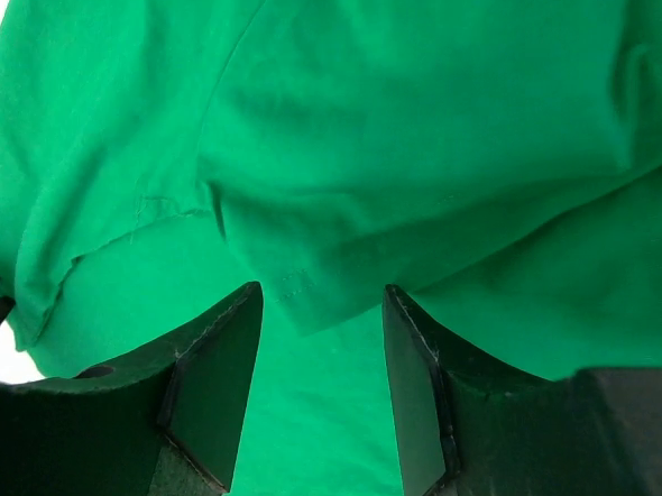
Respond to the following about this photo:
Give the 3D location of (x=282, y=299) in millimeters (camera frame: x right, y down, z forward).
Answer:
(-21, 22, 188)

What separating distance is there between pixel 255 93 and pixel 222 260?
0.290ft

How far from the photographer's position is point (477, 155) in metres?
0.125

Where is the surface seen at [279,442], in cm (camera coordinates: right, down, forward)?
(-2.9, 11.0, 25.2)

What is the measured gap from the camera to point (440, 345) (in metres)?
0.091

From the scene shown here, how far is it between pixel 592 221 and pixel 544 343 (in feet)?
0.144

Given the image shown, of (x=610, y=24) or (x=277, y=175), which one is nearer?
(x=610, y=24)

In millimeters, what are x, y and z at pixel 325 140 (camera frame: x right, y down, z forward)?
(-2, -36, 147)

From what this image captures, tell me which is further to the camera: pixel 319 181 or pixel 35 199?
pixel 35 199

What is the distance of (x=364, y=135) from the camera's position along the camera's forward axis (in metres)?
0.141

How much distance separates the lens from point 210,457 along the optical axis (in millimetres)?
93

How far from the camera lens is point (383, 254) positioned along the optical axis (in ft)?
0.502

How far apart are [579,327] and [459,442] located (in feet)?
0.308

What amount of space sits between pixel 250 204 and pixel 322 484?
16.5 centimetres

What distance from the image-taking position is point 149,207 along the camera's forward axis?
217 millimetres

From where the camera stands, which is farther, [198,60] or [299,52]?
[198,60]

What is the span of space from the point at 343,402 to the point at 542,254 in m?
0.119

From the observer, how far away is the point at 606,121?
0.104 m

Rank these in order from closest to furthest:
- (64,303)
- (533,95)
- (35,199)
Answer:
(533,95) < (35,199) < (64,303)

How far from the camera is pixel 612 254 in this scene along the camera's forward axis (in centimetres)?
11.8

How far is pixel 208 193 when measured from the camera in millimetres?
187

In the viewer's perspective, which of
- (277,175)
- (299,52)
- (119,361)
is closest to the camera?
(119,361)

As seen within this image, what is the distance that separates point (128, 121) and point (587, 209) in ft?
0.594
